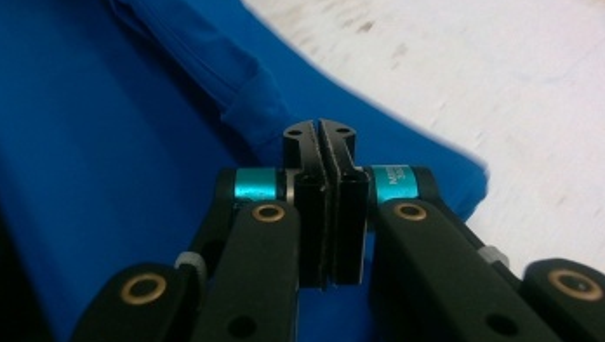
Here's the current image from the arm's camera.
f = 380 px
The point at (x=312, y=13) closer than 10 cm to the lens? No
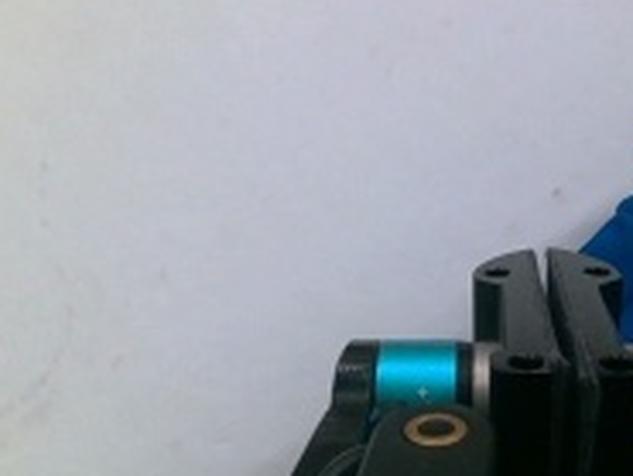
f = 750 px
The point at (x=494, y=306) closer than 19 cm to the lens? Yes
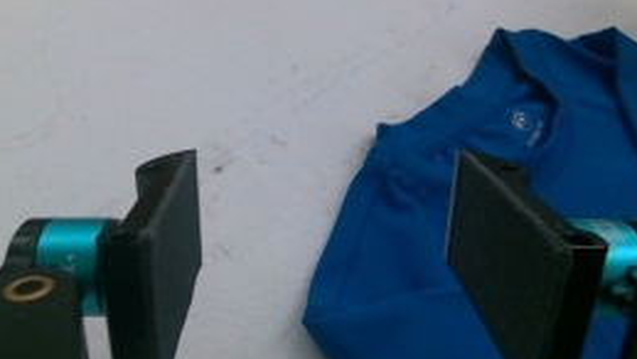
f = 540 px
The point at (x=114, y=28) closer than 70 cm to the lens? Yes
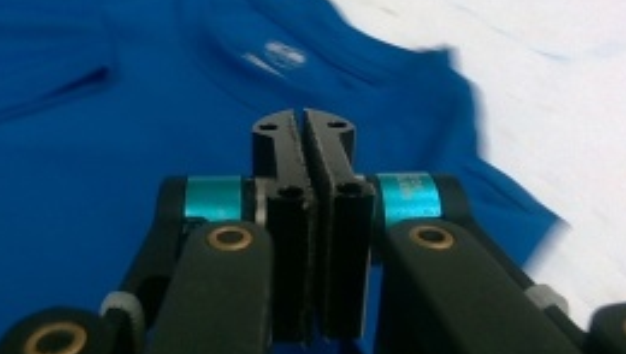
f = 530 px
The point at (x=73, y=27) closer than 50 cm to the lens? Yes
